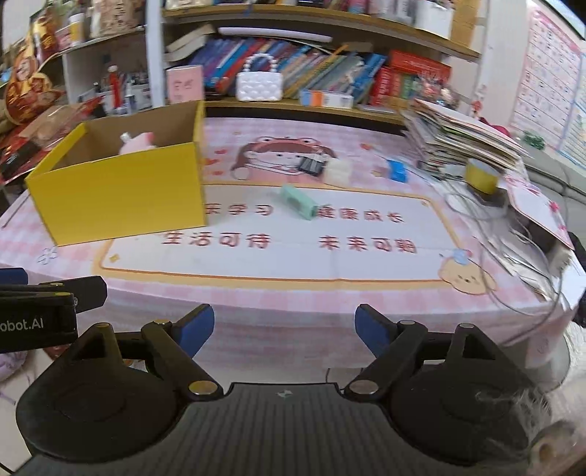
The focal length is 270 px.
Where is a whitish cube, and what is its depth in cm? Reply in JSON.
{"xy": [338, 172], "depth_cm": 44.4}
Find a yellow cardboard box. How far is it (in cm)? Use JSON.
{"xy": [121, 190], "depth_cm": 28.4}
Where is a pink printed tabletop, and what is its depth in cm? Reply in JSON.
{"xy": [329, 256], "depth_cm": 33.5}
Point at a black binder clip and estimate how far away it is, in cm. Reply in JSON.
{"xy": [311, 165], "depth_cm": 47.9}
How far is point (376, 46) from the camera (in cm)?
69.4
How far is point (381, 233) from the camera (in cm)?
37.6
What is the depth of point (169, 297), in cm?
27.4
